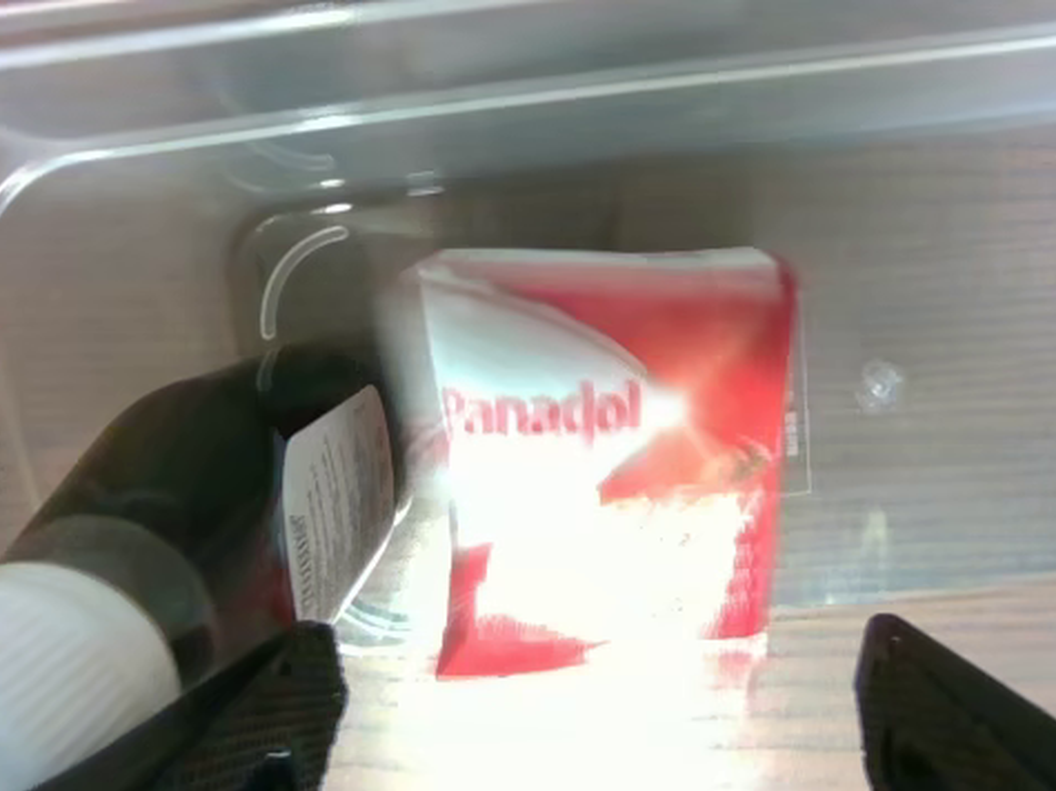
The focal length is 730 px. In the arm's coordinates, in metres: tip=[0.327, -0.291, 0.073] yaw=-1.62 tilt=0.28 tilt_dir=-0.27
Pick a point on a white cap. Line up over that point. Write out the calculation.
White cap: at (21, 681)
Spot straight below the gripper: (564, 552)
Error right in the image ≈ -0.052 m
Error up in the image ≈ 0.012 m (as if seen from straight overhead; perspective puts the point's pixel below the landing spot)
Image right, in the arm's axes = (cos(yaw), sin(yaw)) = (cos(-1.62), sin(-1.62)) = (-0.049, -0.999)
Image up, in the arm's axes = (-sin(yaw), cos(yaw)) = (0.999, -0.049)
Move = error right × image right + error up × image up = -0.052 × (-0.049, -0.999) + 0.012 × (0.999, -0.049) = (0.015, 0.051) m
New position = tip + move = (0.327, -0.291) + (0.015, 0.051) = (0.342, -0.240) m
Length of the move = √(0.015² + 0.051²) = 0.053 m
Lined up already (within 0.02 m)? 0.053 ≥ 0.02, so no
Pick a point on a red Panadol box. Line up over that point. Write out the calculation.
Red Panadol box: at (610, 445)
Spot straight below the gripper: (564, 552)
Error right in the image ≈ 0.008 m
Error up in the image ≈ 0.019 m
Image right, in the arm's axes = (cos(yaw), sin(yaw)) = (cos(-1.62), sin(-1.62)) = (-0.049, -0.999)
Image up, in the arm's axes = (-sin(yaw), cos(yaw)) = (0.999, -0.049)
Move = error right × image right + error up × image up = 0.008 × (-0.049, -0.999) + 0.019 × (0.999, -0.049) = (0.019, -0.009) m
New position = tip + move = (0.327, -0.291) + (0.019, -0.009) = (0.346, -0.300) m
Length of the move = √(0.019² + (-0.009)²) = 0.021 m
Lined up already (within 0.02 m)? 0.021 ≥ 0.02, so no
